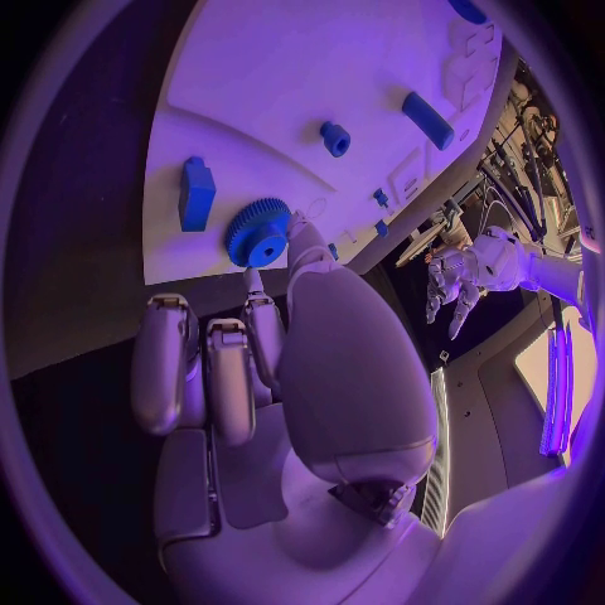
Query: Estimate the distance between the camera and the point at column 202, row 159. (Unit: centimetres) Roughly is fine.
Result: 7
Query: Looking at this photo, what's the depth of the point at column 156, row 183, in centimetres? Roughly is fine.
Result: 7
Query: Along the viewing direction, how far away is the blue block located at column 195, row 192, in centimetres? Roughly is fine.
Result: 6
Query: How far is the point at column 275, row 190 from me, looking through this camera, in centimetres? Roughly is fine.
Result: 12
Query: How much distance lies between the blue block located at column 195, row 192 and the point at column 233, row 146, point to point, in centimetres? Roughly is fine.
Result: 3
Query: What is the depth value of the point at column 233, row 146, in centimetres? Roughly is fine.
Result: 8
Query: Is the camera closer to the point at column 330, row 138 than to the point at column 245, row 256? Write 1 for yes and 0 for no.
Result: 1
